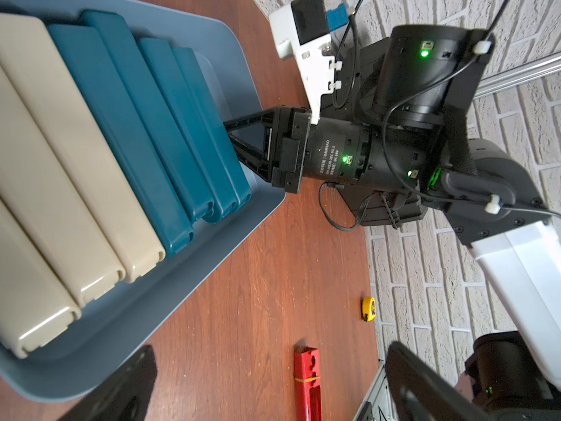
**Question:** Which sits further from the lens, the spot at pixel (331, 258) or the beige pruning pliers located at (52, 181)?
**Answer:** the spot at pixel (331, 258)

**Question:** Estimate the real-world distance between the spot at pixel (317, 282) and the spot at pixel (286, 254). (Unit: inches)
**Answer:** about 4.7 inches

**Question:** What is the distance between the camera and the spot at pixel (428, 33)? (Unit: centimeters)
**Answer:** about 17.8 centimeters

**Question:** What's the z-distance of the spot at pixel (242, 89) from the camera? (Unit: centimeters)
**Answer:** about 29.1 centimeters

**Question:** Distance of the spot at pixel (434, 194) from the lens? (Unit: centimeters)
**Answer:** about 22.1 centimeters

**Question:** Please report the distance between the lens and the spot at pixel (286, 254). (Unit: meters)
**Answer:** about 0.362 meters

